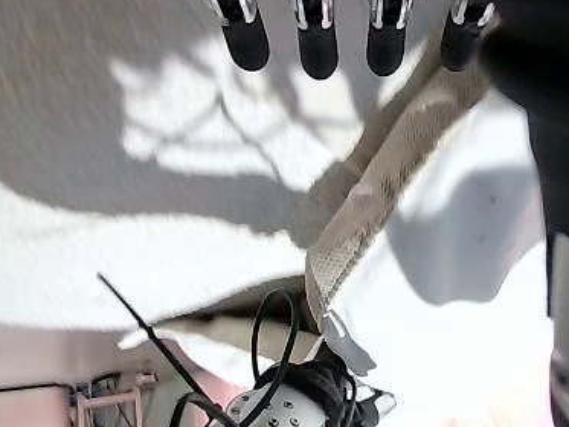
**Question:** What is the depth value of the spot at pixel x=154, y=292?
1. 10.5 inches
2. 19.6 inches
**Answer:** 2

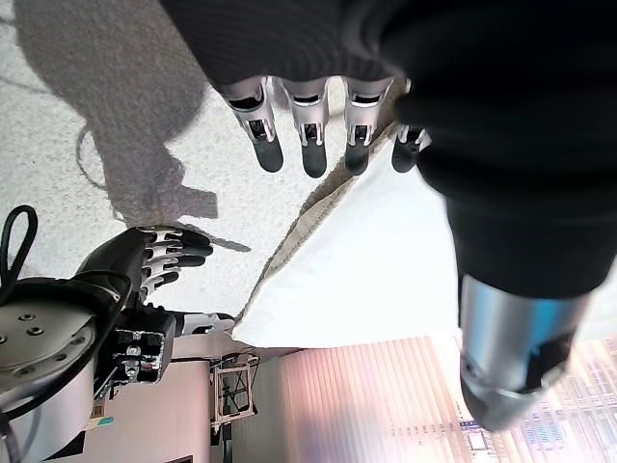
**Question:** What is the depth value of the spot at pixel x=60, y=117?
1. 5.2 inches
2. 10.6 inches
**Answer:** 2

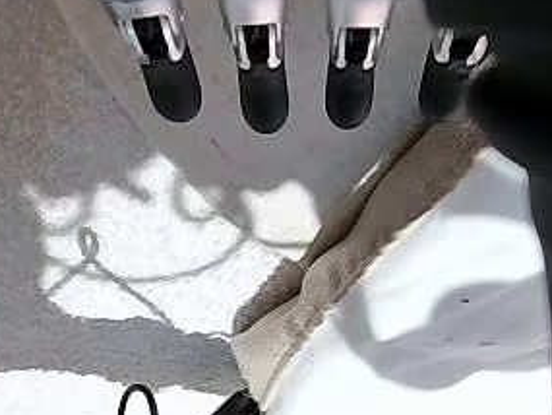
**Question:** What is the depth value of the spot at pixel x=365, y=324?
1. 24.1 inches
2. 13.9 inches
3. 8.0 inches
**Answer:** 2

